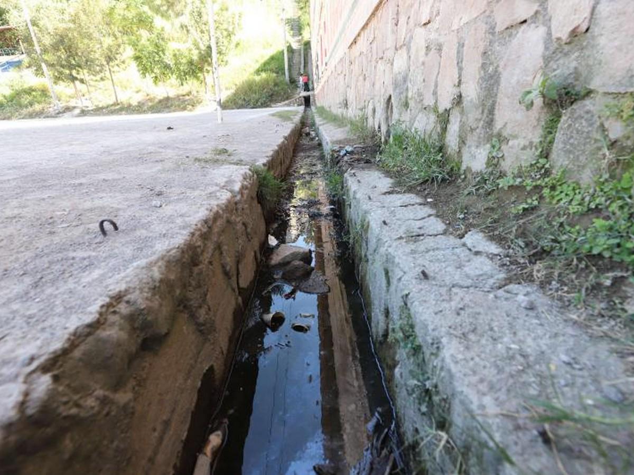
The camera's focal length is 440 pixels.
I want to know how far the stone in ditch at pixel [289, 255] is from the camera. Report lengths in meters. 2.05 m
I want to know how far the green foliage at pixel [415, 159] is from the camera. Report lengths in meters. 1.93 m
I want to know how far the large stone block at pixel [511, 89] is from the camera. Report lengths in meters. 1.38 m
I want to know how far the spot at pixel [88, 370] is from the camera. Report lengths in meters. 0.88 m
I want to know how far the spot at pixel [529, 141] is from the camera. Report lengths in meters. 1.33 m
